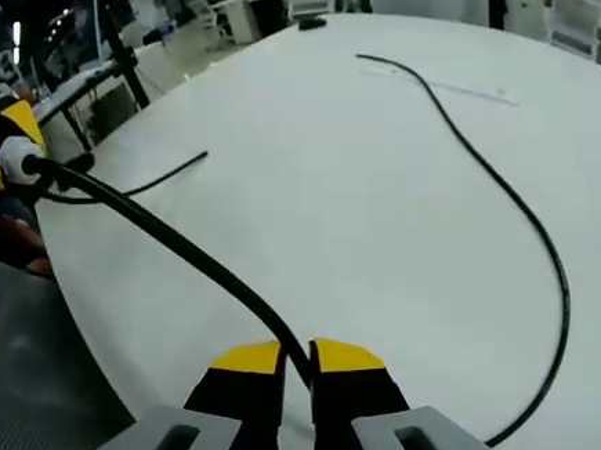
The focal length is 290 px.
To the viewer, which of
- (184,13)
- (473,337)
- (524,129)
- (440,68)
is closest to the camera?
(473,337)

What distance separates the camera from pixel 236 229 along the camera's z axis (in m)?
0.283

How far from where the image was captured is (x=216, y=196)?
1.057 feet

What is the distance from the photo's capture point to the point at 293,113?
0.417 m

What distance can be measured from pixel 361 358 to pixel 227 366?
0.044 m

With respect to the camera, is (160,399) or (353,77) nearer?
(160,399)

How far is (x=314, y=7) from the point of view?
2.445 m

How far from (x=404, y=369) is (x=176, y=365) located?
0.169m

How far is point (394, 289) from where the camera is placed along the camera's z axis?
0.698 ft

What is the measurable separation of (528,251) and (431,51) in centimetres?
53.1

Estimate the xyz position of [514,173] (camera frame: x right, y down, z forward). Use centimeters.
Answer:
(24.0, -5.1, 25.8)

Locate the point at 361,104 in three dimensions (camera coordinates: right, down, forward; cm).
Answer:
(9.2, -17.8, 40.2)

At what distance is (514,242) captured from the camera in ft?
0.687

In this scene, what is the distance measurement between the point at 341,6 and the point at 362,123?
10.080ft

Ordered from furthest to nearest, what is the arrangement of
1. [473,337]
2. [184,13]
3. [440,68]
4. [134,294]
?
[184,13], [440,68], [134,294], [473,337]

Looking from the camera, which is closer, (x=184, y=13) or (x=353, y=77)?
(x=353, y=77)

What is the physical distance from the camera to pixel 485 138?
304 millimetres

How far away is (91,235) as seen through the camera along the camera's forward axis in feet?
1.054

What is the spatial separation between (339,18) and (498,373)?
3.761ft

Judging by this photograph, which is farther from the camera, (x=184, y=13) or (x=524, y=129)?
(x=184, y=13)

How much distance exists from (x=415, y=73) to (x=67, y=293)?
62.4 cm

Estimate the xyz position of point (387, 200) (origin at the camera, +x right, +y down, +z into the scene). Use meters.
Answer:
(0.084, -0.022, 0.272)

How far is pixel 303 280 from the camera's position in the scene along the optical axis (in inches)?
9.19
